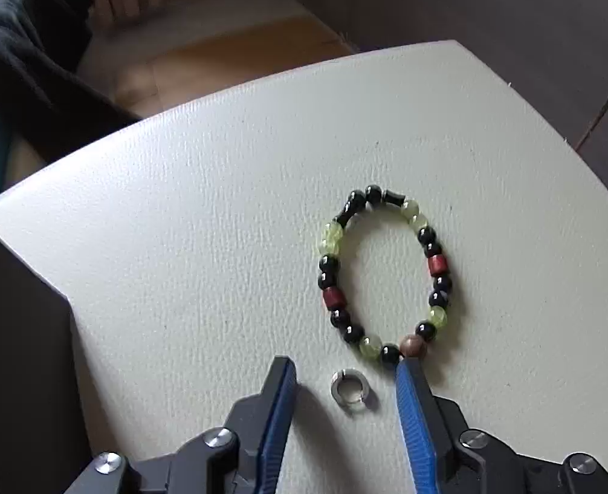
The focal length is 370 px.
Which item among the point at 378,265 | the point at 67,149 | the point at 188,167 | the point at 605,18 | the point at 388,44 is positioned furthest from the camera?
the point at 388,44

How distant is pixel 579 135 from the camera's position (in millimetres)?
442

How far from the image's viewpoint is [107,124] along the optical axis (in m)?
0.647

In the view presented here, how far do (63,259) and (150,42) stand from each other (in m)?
1.214

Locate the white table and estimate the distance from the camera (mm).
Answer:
[196, 227], 152 mm

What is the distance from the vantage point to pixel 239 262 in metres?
0.143

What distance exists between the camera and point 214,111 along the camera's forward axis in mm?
187

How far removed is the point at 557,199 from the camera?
155 millimetres

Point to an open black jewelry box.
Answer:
(23,354)

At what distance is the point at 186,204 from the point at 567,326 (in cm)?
17.2

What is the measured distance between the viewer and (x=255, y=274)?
0.141 metres

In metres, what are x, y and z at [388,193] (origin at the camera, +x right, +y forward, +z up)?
(0.035, 0.152, 0.023)

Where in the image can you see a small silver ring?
(349, 390)

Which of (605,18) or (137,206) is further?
(605,18)

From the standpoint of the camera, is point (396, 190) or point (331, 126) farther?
point (331, 126)

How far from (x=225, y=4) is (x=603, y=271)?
4.731ft

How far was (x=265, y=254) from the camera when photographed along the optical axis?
0.475 feet

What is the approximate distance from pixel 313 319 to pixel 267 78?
5.68 inches

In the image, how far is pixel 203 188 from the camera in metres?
0.161

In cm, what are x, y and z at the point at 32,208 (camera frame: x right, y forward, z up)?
(-14.6, 16.0, 2.3)
